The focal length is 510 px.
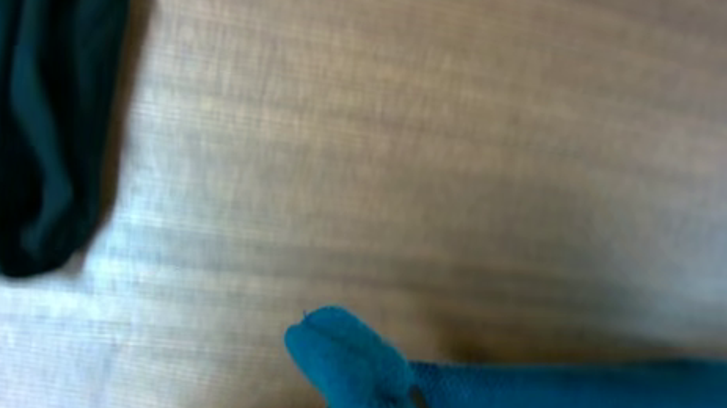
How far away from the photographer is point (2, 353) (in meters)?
0.191

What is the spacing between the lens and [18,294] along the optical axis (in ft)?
0.635

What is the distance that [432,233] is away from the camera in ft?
0.709

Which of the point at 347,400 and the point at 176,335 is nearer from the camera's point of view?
the point at 347,400

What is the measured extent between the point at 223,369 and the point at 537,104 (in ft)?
0.573

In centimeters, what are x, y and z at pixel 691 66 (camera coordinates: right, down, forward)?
(15.6, -6.5, 23.9)

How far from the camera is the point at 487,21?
226 millimetres

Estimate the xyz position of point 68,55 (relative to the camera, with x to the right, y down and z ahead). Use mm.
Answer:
(-101, -51, 179)

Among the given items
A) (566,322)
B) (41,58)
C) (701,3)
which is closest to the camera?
(41,58)

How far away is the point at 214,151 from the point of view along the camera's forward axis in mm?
207

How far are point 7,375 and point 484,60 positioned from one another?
0.228 meters

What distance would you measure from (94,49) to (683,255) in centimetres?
26.1

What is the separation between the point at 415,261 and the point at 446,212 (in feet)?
0.082

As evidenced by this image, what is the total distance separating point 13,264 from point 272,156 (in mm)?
97

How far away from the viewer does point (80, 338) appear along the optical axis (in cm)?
19.5

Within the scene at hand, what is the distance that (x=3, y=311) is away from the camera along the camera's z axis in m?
0.192

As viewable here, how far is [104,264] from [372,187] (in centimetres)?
10.9

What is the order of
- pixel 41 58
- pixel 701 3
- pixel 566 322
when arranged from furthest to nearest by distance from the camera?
1. pixel 701 3
2. pixel 566 322
3. pixel 41 58

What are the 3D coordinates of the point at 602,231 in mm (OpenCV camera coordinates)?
(108, 13, 227)

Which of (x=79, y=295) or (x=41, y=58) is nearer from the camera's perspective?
(x=41, y=58)

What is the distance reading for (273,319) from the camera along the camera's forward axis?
8.06 inches

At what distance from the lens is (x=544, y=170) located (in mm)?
225

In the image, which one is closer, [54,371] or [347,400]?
[347,400]
